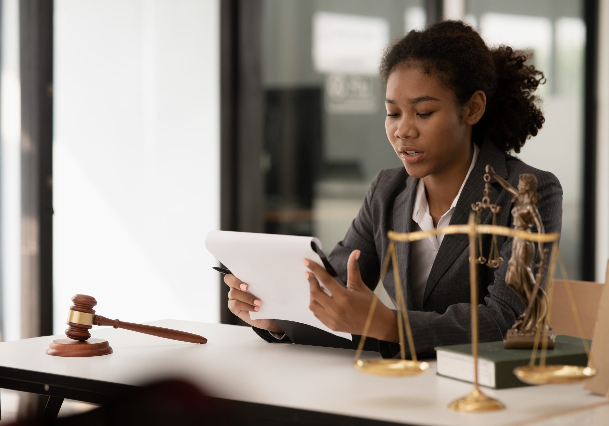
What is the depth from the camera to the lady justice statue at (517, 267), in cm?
300.5
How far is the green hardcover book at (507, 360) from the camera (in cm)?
298.3
